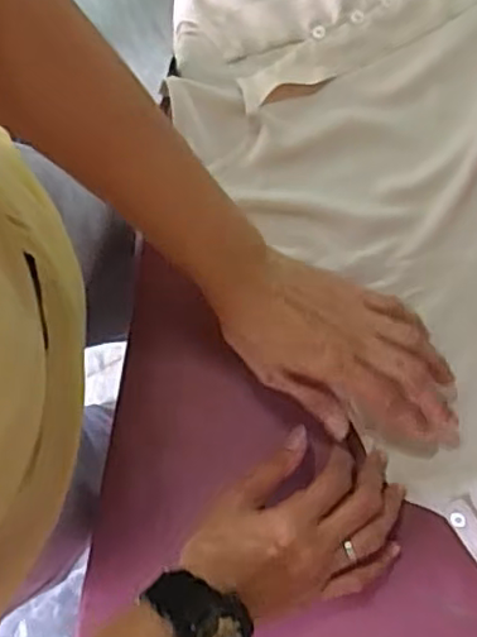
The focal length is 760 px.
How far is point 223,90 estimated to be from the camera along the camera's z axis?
58.5cm

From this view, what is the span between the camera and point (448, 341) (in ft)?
1.738

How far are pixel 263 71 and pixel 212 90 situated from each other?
0.042m

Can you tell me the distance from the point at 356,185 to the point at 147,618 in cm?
32.4

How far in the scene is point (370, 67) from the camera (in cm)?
57.5

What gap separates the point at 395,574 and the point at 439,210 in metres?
0.255

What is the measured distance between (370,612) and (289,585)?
0.260 feet

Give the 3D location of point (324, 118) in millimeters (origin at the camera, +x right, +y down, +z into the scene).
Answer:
(67, -153, 572)

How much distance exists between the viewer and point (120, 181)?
420mm

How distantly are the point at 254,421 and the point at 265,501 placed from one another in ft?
0.239

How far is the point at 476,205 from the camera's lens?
0.536m

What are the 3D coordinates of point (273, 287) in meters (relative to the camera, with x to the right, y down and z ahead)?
(0.022, -0.019, 0.465)

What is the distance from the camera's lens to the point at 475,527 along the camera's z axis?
0.501 metres

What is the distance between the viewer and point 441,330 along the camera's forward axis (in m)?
0.531

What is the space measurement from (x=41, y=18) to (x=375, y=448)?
1.117 ft

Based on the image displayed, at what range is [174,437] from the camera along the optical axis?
1.857 ft

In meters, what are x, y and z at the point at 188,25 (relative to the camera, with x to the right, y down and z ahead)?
(-0.038, -0.234, 0.606)

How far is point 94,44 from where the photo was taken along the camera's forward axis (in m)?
0.377
